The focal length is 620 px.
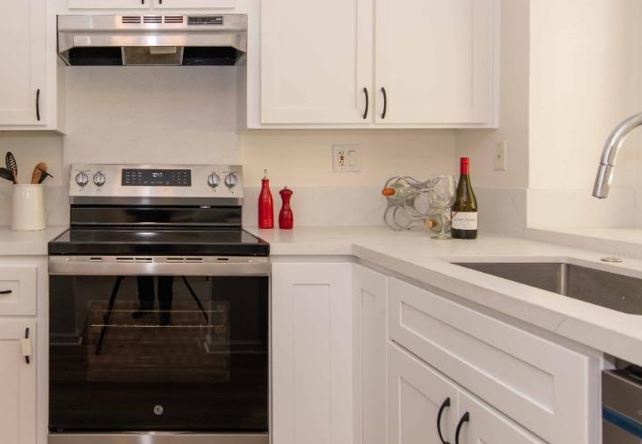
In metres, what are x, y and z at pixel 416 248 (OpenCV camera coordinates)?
(0.27, 0.08, 2.04)

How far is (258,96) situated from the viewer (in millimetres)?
2325

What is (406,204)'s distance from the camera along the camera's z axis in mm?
2673

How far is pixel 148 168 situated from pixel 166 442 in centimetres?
103

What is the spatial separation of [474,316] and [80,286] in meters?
1.18

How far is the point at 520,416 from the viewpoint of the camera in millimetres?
1285

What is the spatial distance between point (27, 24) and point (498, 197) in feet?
6.16

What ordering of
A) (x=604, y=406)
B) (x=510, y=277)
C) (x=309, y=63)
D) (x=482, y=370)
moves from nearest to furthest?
(x=604, y=406) < (x=482, y=370) < (x=510, y=277) < (x=309, y=63)

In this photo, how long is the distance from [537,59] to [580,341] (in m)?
1.46

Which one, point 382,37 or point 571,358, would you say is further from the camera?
point 382,37

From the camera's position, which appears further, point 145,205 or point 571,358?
point 145,205

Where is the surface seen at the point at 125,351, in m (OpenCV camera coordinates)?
(-0.64, 0.42, 1.95)

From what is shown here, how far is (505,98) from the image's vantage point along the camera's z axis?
2.49 m

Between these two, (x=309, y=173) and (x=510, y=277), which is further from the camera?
(x=309, y=173)

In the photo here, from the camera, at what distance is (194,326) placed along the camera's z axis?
2.00m

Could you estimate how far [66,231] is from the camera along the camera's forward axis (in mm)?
2227

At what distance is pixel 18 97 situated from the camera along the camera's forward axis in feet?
6.88

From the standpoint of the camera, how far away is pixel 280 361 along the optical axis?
83.0 inches

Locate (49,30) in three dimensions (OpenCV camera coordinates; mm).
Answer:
(-1006, -712, 2099)

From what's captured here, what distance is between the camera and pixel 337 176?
274cm

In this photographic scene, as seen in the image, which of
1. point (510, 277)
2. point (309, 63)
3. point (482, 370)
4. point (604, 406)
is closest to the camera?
point (604, 406)

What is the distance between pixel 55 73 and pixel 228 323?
3.70 feet

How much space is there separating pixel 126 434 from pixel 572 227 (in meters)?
1.68
